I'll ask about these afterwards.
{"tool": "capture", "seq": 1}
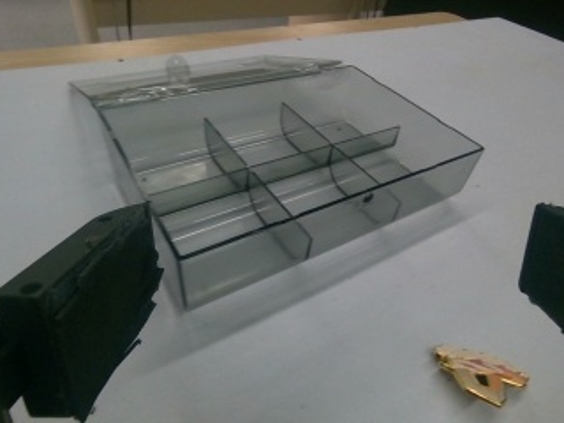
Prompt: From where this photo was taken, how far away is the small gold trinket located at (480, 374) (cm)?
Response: About 15.2 centimeters.

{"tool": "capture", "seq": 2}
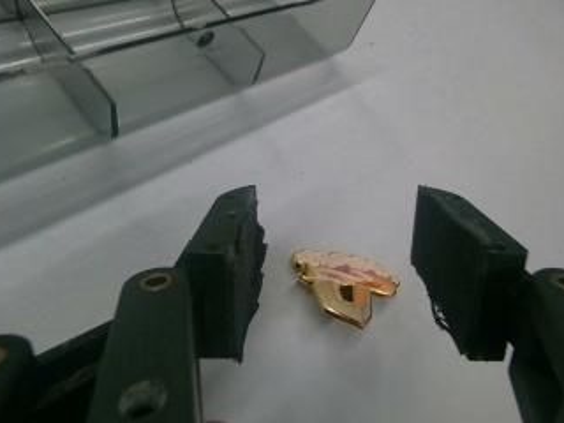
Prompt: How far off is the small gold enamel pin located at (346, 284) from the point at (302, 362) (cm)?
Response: About 2.8 centimeters.

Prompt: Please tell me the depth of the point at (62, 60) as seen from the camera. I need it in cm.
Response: About 9.1 centimeters.

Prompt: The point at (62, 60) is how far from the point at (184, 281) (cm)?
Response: About 6.3 centimeters.

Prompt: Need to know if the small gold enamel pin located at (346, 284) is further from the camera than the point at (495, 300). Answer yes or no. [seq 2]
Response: Yes.

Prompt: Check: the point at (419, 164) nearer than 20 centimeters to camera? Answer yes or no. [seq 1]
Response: No.

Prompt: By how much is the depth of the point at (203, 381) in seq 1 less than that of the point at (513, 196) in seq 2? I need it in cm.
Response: 3.3 centimeters.

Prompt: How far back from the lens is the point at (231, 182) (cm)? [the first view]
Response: About 21.5 centimeters.

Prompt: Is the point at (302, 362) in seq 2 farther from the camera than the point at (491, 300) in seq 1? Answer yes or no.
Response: No.

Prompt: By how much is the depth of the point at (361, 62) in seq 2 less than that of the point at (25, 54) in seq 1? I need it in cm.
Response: 20.1 centimeters.

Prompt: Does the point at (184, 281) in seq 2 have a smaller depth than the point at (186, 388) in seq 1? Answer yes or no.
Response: Yes.

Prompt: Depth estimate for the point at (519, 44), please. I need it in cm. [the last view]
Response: About 27.1 centimeters.

